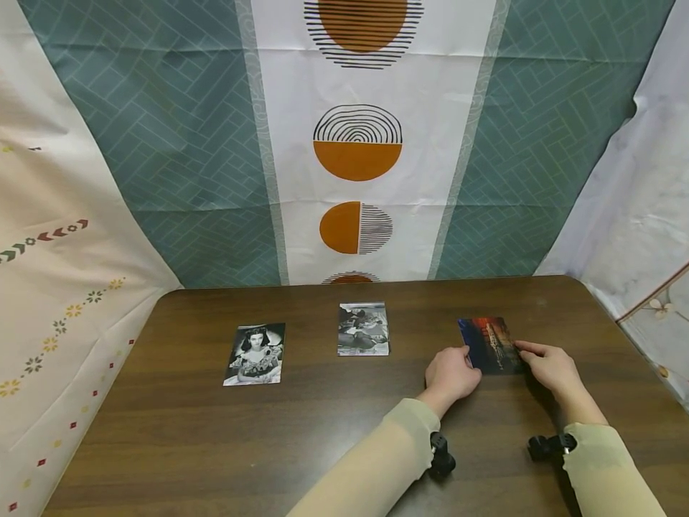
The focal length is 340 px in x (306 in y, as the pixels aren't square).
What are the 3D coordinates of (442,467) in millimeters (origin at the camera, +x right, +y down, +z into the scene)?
(134, 320, 458)

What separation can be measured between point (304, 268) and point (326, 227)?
0.443 feet

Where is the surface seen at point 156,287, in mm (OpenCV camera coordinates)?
(-406, 70, 759)

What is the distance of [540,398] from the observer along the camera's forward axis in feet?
1.874

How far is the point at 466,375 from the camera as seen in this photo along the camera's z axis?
530 millimetres

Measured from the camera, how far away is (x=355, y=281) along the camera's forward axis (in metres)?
0.816

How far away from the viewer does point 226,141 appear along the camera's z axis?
1.819 feet

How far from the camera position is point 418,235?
28.31 inches

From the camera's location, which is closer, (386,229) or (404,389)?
(404,389)

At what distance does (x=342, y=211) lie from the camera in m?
0.672

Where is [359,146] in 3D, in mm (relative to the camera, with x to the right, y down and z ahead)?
(26, -215, 587)

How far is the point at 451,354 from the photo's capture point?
578 millimetres

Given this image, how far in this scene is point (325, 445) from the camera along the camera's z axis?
0.532 meters

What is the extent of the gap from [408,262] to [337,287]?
0.597 feet

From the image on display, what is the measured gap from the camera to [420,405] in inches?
18.48

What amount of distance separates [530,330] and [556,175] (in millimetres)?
344

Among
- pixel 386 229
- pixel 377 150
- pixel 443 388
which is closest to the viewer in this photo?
pixel 443 388

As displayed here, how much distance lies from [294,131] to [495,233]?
472mm

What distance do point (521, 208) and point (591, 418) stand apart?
42.4cm

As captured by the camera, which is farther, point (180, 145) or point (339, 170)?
point (339, 170)

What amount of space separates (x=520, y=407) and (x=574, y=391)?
110 mm

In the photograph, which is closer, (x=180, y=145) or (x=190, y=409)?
(x=180, y=145)

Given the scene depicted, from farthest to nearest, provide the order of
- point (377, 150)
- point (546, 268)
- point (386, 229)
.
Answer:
1. point (546, 268)
2. point (386, 229)
3. point (377, 150)
